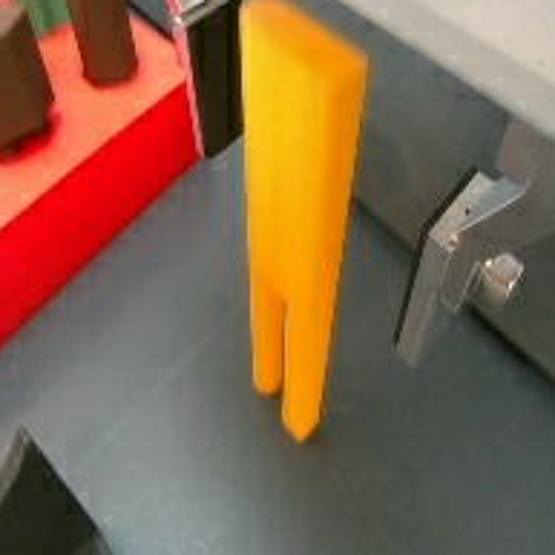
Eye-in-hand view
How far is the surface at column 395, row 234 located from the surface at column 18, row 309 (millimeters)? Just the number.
225
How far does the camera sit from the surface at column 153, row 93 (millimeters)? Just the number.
283
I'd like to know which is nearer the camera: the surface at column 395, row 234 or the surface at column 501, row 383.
surface at column 501, row 383
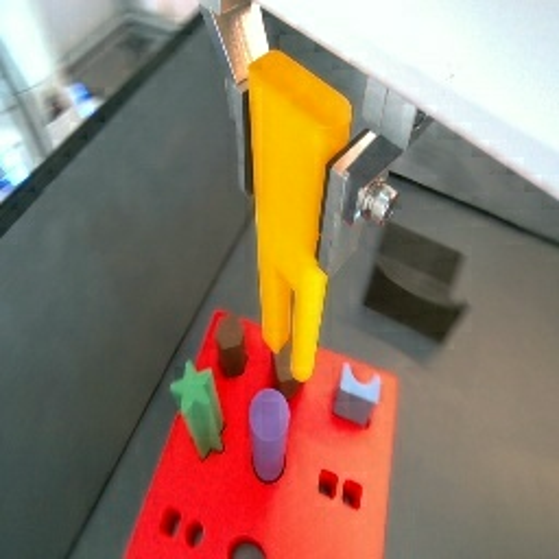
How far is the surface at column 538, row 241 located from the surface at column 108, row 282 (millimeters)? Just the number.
655
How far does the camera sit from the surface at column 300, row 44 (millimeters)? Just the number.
646
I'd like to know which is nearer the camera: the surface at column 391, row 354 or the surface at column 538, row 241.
surface at column 391, row 354
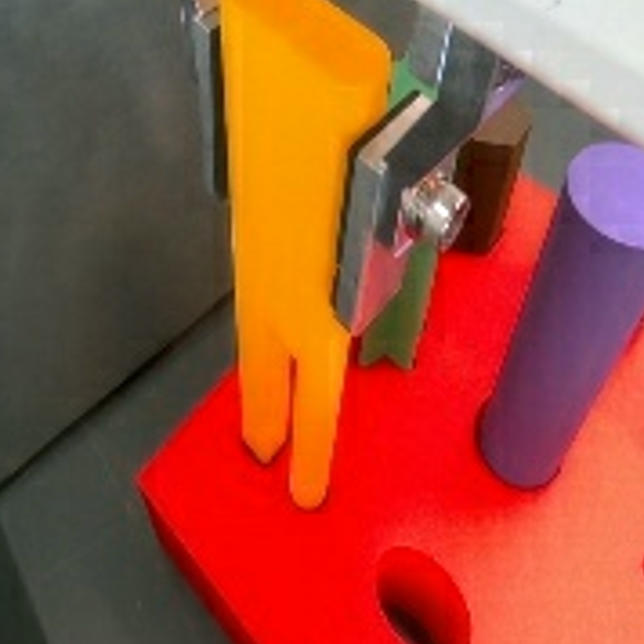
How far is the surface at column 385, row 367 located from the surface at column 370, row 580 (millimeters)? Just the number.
74
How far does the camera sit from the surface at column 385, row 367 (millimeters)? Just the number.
258
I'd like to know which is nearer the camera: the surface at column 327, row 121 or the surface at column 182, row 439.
surface at column 327, row 121
